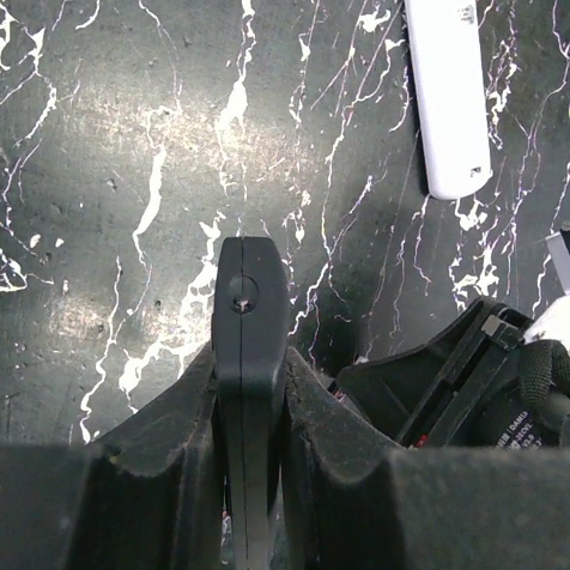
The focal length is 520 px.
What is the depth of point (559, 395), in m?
0.246
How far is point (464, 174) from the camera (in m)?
0.330
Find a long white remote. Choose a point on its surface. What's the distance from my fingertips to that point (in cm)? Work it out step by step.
Where the fingertips would meet: pixel (253, 354), depth ~ 14.9 cm
Long white remote: pixel (448, 97), depth ~ 31.8 cm
Forward = object depth - fingertip depth = 31.8 - 14.9 = 16.9 cm
Right of the fingertips ~ 11.8 cm
Down from the fingertips ~ -13.8 cm
Total distance = sqrt(forward**2 + right**2 + down**2) = sqrt(16.9**2 + 11.8**2 + (-13.8)**2) = 24.8 cm
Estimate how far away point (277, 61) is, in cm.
28.9
